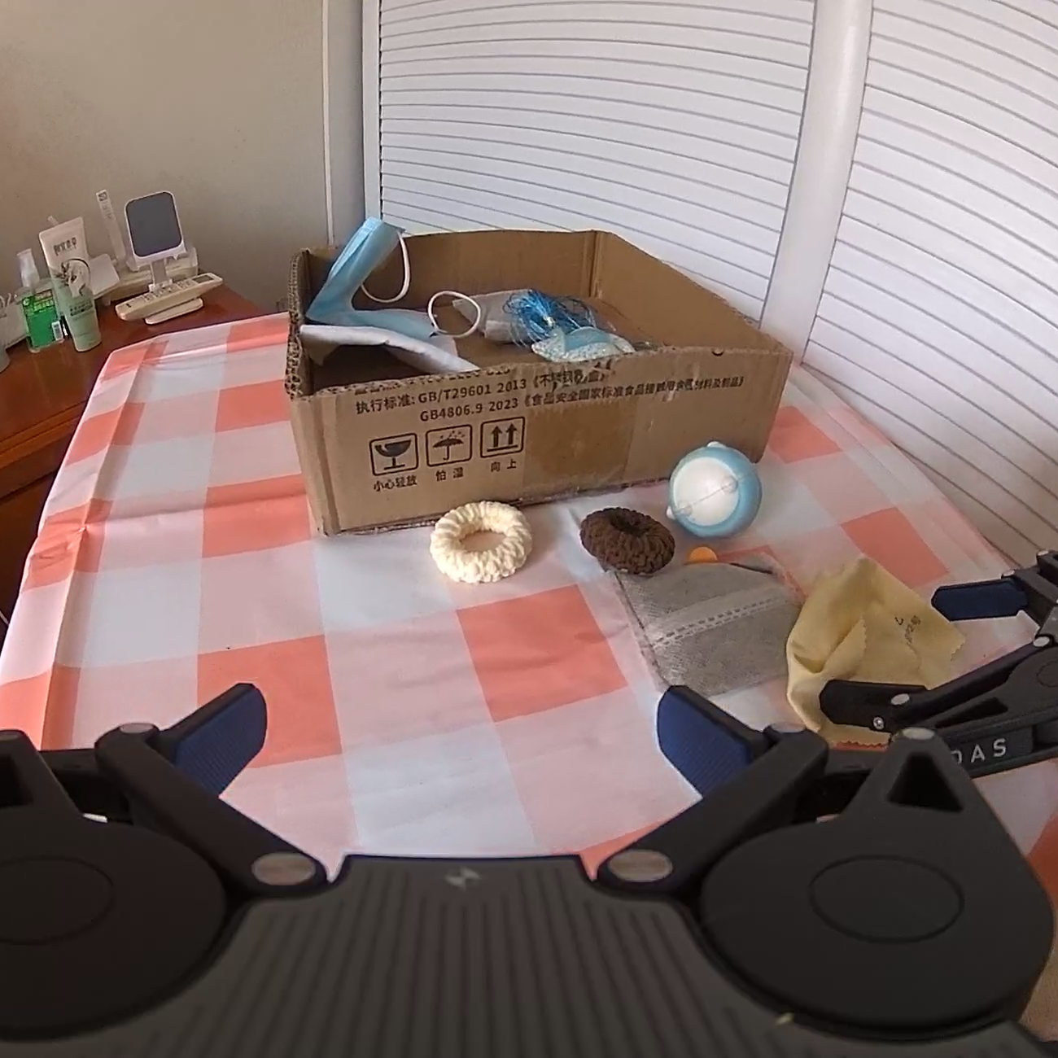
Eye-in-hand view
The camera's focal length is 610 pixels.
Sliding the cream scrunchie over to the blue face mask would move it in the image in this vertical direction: up.
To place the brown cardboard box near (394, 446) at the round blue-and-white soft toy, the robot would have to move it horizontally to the right in the image.
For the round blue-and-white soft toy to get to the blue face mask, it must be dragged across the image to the left.
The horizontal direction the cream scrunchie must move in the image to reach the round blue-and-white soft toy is right.
